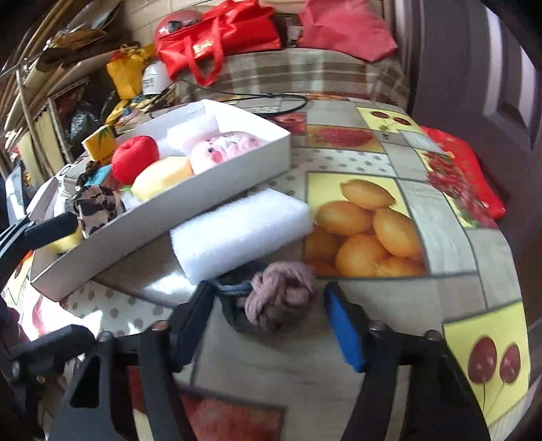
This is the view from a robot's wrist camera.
[request] What's the camera's distance to the surface at (223, 157) (centimeters)?
[reply] about 16.6 cm
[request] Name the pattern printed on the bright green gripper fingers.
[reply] The gripper fingers are black, not green.
[request] how about the surface at (327, 92), is it farther than 70 cm from the camera
Write 1 for yes and 0 for no.
[reply] 0
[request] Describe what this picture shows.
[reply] Black gripper fingers reach over a table with a patterned fruit-print cover, where a crumpled wrapper and a white block sit beside an open box of assorted items.
[request] Say whether the surface at (313, 179) sits closer to the lens than the white foam block located at (237, 231) does. Write 1 for yes and 0 for no.
[reply] 0
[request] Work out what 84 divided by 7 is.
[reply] 84 divided by 7 is 12.
[request] How far back from the lens is the surface at (125, 331) (centimeters)?
[reply] about 10.9 cm
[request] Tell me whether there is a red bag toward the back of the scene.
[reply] Yes, there is a red bag at the back.
